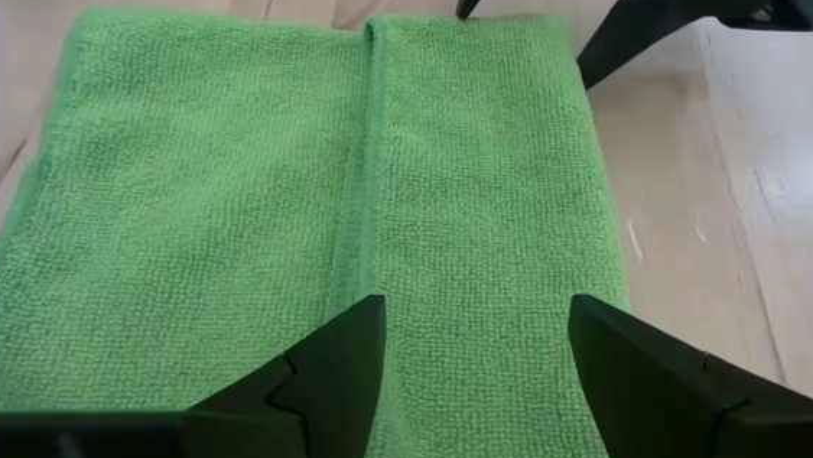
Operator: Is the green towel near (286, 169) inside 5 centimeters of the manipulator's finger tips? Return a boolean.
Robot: false
